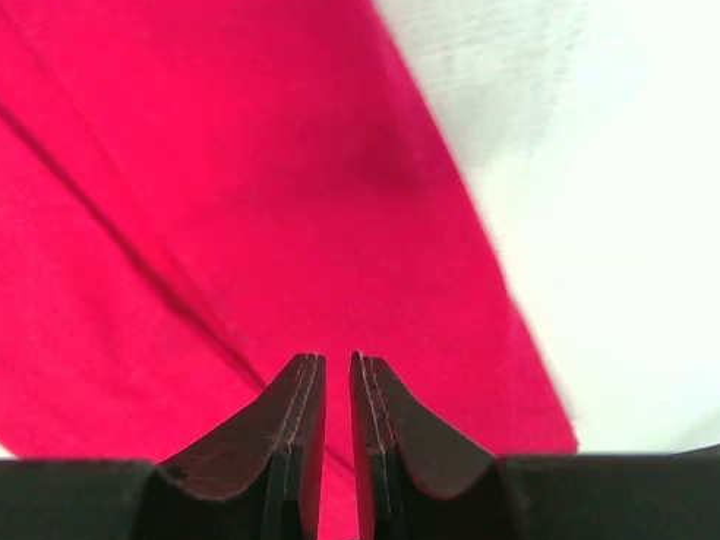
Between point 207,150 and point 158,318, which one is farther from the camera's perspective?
point 158,318

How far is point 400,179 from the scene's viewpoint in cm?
22.8

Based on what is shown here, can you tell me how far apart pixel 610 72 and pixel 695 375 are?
6.84 inches

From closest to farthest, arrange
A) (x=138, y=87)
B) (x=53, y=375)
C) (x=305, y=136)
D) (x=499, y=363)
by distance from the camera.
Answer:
(x=138, y=87) → (x=305, y=136) → (x=53, y=375) → (x=499, y=363)

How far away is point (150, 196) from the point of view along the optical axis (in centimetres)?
20.8

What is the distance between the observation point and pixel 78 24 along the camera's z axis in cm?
17.9

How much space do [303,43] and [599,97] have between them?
120 millimetres

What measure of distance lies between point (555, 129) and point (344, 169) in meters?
0.087

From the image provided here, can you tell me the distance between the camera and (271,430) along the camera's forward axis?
0.293 ft

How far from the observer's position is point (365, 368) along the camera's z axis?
12.8 centimetres

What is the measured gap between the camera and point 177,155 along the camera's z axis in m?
0.203

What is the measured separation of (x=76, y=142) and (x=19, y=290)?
65mm

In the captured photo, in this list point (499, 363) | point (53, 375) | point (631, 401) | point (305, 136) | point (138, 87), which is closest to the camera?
point (138, 87)

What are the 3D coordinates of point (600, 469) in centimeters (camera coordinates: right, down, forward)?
(1.4, 1.1, 3.2)

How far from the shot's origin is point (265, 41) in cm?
19.5

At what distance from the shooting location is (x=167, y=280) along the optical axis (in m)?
0.227

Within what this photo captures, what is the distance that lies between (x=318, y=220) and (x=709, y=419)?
254mm

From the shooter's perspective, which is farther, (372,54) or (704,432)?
(704,432)

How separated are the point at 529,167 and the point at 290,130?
0.099 metres

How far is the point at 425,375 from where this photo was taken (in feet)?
0.885

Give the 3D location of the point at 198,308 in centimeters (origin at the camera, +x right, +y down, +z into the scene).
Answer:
(-6.7, 1.6, 23.5)

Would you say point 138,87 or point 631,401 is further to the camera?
point 631,401

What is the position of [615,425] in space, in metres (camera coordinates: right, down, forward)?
(0.137, 0.084, 0.311)
